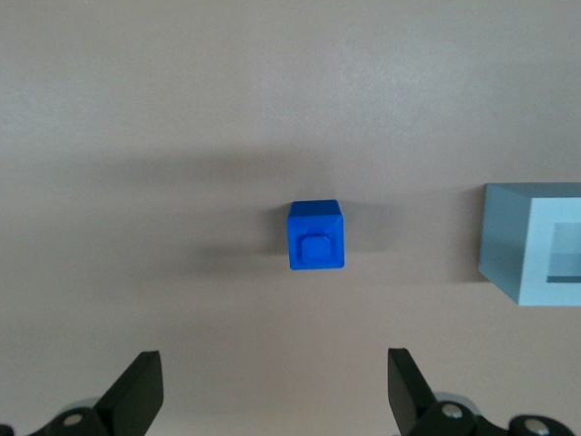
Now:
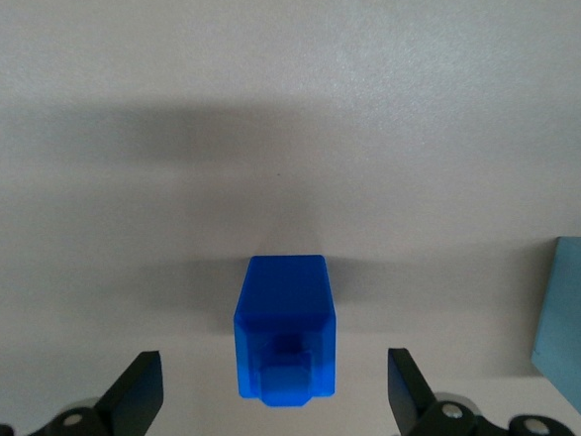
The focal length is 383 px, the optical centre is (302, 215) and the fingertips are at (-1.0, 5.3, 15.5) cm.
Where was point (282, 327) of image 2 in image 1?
[312, 223]
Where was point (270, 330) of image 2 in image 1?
[306, 225]
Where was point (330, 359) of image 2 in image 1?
[340, 241]
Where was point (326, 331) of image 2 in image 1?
[337, 224]
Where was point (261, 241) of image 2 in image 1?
[297, 192]
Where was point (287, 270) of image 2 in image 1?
[314, 205]
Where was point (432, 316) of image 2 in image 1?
[408, 239]
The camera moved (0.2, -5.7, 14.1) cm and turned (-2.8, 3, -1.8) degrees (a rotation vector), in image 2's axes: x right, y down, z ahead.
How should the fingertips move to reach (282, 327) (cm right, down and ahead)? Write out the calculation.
Match in image 1: (312, 223)
Lens distortion: small
Corrected for the turn = (312, 223) rotated by (2.8, -3, 1.8) degrees = (292, 204)
Disparity in y = 204 - 327 = -123 px
Pixels from centre = 204 - 215 = -11 px
Depth = (focal length * move down - pixels from centre * move ahead) / disparity = (383 * (-5.7) - (-11) * 14.1) / (-123) = (-2183.1 - (-155.1)) / (-123) = -2028 / (-123) = 16.5 cm
Right of the camera = (x - centre x) * depth / focal length = (282 - 302) * 16.5 / 383 = -0.9 cm
Down from the camera = (y - centre y) * depth / focal length = (327 - 215) * 16.5 / 383 = 4.8 cm
From the fingertips = (right, down, depth) - fingertips = (-0.9, 4.8, 16.5) - (-1.0, 5.3, 15.5) = (0.1, -0.5, 1.0) cm
If I closed now, would that point be between the fingertips? maybe
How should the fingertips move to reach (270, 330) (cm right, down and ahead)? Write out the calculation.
Match in image 1: (306, 225)
Lens distortion: small
Corrected for the turn = (306, 225) rotated by (2.8, -3, 1.8) degrees = (286, 206)
Disparity in y = 206 - 330 = -124 px
Pixels from centre = 206 - 215 = -9 px
Depth = (focal length * move down - pixels from centre * move ahead) / disparity = (383 * (-5.7) - (-9) * 14.1) / (-124) = (-2183.1 - (-126.9)) / (-124) = -2056.2 / (-124) = 16.6 cm
Right of the camera = (x - centre x) * depth / focal length = (270 - 302) * 16.6 / 383 = -1.4 cm
Down from the camera = (y - centre y) * depth / focal length = (330 - 215) * 16.6 / 383 = 5.0 cm
From the fingertips = (right, down, depth) - fingertips = (-1.4, 5.0, 16.6) - (-1.0, 5.3, 15.5) = (-0.4, -0.3, 1.1) cm
If I closed now, would that point be between the fingertips? maybe
